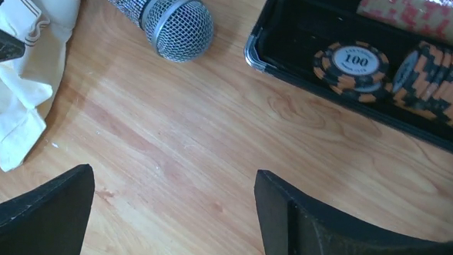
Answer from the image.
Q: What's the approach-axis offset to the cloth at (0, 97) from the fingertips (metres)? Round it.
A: Around 0.16 metres
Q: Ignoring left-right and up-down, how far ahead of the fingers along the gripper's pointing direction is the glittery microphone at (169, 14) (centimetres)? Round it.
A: Around 13 centimetres
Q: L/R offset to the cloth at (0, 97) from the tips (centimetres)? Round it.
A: Left: 18 centimetres
